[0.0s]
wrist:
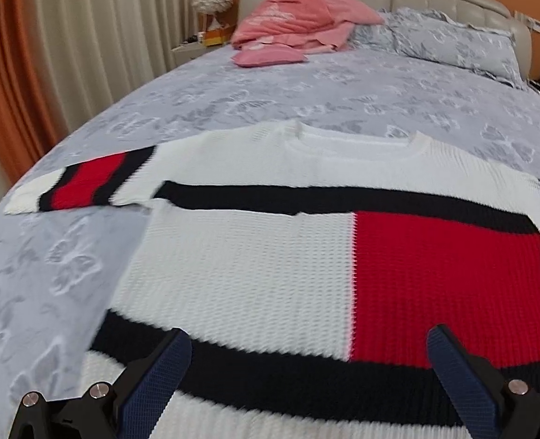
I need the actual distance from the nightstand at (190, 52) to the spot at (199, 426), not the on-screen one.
~206.7 centimetres
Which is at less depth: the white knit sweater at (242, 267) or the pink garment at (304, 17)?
The white knit sweater
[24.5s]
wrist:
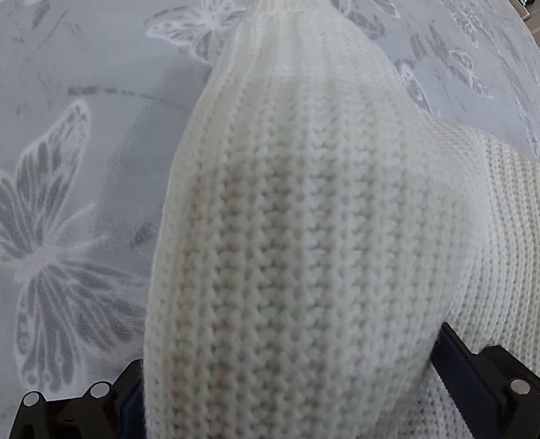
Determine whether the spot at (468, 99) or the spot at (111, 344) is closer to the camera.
The spot at (111, 344)
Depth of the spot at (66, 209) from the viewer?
~10.8 centimetres
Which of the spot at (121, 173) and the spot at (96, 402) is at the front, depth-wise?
The spot at (96, 402)
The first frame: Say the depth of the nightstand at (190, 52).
~169.5 centimetres
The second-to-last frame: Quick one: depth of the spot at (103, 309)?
~24.1 centimetres
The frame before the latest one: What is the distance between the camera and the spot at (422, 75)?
~79.7 centimetres
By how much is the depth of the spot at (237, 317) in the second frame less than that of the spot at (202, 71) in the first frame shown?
82.8 centimetres
